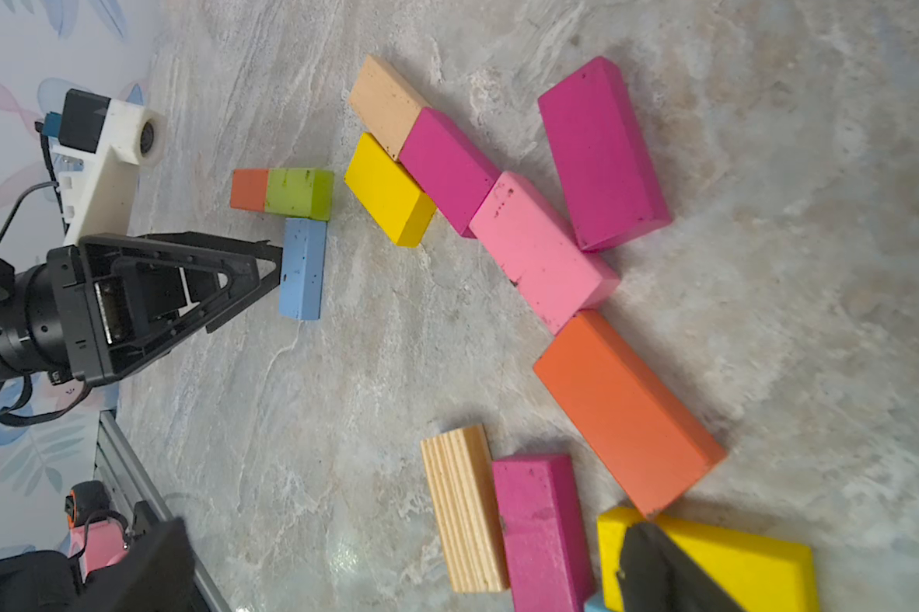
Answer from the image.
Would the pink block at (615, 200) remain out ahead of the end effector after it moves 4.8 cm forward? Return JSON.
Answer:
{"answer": true}
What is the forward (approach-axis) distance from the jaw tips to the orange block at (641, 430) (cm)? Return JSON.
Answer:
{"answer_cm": 6.6}
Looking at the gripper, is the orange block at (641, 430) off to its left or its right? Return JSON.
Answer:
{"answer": "right"}
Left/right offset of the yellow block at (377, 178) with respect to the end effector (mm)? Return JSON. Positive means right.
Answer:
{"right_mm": -22}
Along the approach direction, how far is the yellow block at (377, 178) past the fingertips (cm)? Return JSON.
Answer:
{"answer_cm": 20.7}
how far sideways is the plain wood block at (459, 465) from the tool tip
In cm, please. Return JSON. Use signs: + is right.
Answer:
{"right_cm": 1.8}
